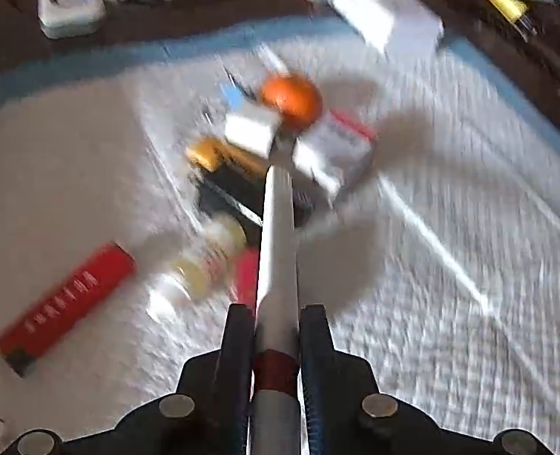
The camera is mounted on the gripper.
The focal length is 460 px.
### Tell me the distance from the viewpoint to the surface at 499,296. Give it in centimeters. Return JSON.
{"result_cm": 25.0}

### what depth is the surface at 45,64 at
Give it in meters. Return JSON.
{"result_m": 0.306}

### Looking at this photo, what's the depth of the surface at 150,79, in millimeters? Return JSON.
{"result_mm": 317}

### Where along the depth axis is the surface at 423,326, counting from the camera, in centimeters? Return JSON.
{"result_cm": 22.9}

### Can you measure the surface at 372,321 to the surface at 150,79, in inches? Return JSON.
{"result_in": 9.1}

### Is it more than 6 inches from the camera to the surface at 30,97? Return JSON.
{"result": true}

